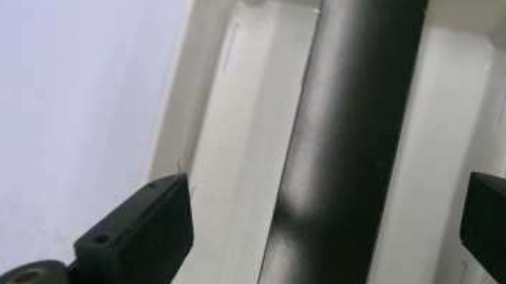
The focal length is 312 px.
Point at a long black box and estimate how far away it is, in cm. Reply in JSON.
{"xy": [347, 161], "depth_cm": 14.0}
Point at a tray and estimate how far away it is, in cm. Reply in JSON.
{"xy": [204, 126], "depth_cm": 21.2}
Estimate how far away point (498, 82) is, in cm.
18.3
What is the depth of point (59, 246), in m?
0.228
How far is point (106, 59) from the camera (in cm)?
22.9
